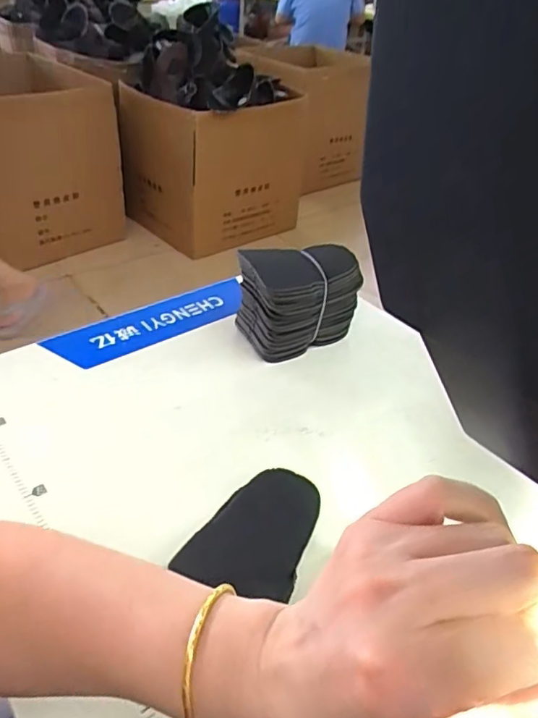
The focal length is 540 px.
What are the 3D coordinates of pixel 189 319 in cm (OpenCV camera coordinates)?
(-9.9, -4.9, 67.1)

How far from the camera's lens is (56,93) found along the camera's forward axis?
5.763 ft

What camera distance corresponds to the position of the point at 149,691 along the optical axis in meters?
0.220

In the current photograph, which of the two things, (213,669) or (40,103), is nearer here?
(213,669)

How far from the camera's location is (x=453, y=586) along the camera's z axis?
0.167 m

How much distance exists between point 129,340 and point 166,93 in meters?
1.775

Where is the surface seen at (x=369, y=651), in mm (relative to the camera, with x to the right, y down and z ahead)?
(29, 84, 156)

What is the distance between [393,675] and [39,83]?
2088 mm

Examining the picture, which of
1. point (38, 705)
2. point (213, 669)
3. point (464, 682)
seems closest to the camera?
point (464, 682)

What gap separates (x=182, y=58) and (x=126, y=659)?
224.5 centimetres

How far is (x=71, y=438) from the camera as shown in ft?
1.651

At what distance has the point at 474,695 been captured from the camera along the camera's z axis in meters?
0.153

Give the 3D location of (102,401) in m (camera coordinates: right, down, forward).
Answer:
(-0.166, 0.042, 0.542)

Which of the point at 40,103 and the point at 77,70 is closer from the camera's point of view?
the point at 40,103

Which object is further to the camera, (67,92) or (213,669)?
(67,92)

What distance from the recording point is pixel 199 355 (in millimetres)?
612

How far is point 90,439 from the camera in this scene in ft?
1.646

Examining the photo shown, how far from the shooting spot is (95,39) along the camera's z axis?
8.002 feet

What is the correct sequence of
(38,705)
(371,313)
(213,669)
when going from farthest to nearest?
(371,313) > (38,705) > (213,669)

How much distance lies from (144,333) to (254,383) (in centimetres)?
15.6

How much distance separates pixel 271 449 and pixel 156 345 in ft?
0.651

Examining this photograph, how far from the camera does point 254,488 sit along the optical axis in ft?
1.516
